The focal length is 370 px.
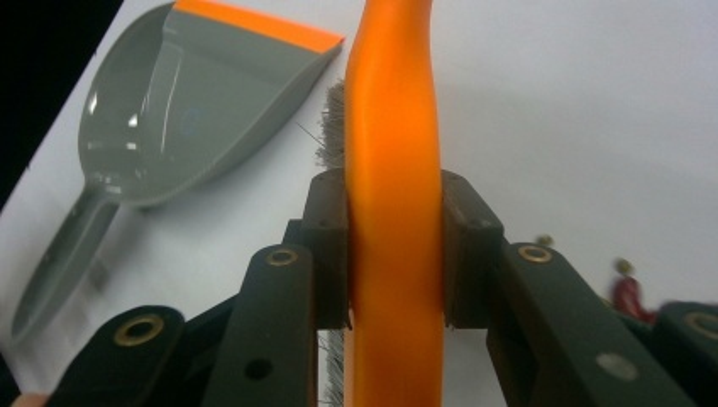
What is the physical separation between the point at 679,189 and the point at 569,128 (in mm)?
42

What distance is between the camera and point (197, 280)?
217mm

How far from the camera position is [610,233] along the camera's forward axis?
13.3cm

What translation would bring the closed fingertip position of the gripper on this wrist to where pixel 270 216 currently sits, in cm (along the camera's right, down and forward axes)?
(-5.8, 0.1, 9.2)

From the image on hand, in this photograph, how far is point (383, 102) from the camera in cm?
7.3

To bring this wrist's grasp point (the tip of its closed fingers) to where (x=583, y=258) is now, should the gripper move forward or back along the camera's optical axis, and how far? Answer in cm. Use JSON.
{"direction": "forward", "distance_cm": 2.3}

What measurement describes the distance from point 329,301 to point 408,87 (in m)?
0.05

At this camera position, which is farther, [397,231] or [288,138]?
[288,138]

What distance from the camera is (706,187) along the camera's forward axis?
0.12 metres

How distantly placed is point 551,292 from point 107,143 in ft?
0.96

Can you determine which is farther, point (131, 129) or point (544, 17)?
point (131, 129)

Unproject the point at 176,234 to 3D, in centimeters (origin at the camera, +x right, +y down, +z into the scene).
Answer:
(-11.6, 2.0, 23.5)

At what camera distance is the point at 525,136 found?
15.5 cm

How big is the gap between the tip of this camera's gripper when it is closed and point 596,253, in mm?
82

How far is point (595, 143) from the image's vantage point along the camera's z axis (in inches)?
5.62

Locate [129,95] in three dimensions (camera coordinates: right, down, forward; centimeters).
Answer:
(-17.2, -8.1, 27.5)

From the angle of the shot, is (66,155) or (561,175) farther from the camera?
(66,155)

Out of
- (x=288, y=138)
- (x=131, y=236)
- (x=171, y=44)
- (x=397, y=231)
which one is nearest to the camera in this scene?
(x=397, y=231)

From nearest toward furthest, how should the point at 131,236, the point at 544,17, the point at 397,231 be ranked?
the point at 397,231
the point at 544,17
the point at 131,236

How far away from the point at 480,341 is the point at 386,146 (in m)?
0.10

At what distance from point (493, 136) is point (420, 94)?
98 mm

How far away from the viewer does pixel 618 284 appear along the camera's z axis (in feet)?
0.42

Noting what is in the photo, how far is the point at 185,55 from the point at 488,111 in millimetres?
225

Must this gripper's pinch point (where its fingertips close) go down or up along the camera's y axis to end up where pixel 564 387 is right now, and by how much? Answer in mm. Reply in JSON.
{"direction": "down", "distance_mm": 18}

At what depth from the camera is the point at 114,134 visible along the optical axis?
0.26 meters

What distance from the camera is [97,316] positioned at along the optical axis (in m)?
0.25

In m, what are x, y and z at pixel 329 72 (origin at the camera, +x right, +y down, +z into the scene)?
(-0.016, -0.074, 0.208)
